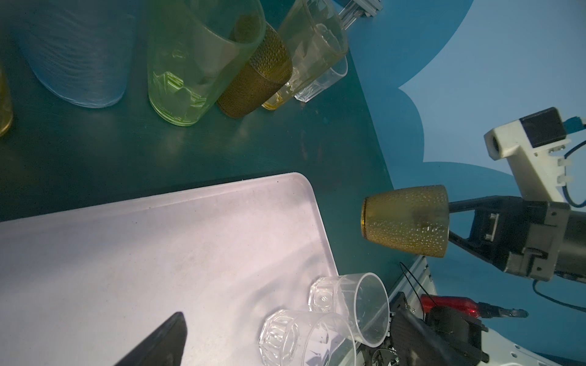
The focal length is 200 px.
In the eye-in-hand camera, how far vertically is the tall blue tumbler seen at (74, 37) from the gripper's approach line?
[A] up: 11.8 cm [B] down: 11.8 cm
[A] up: 11.8 cm
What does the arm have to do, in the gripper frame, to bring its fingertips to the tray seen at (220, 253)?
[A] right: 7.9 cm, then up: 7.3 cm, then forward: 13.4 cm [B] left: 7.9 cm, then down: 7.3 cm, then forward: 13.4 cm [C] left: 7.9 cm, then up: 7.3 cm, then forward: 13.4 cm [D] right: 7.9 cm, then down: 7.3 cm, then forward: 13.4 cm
[B] left: 7.9 cm, then down: 7.3 cm, then forward: 13.4 cm
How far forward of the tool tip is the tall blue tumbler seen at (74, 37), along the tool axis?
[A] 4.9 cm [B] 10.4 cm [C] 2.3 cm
[B] 10.4 cm
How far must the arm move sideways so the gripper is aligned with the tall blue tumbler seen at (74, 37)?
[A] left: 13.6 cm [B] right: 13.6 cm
[A] left: 13.6 cm
